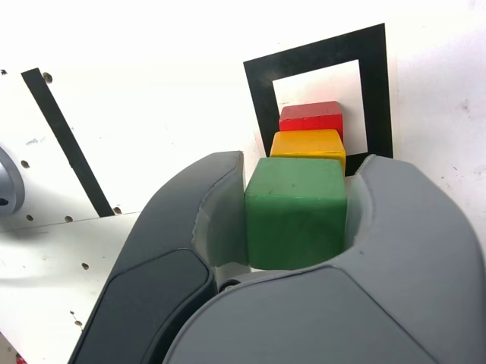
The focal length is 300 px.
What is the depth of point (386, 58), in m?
0.202
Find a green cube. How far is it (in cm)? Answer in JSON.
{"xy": [296, 201], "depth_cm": 11.2}
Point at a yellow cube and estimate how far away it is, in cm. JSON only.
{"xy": [302, 143], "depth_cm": 17.2}
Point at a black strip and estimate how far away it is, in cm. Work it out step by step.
Position in the image: (33, 77)
Endpoints: (29, 71), (108, 215)
Size in pixels = sqrt((108 - 29)**2 + (215 - 71)**2) = 164 px
Real size ~ 14.9 cm
Depth = focal length * real size / size in pixels = 300 * 14.9 / 164 = 27.3 cm
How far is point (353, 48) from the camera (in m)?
0.203
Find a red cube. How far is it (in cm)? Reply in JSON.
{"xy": [321, 115], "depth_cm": 19.1}
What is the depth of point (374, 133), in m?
0.226
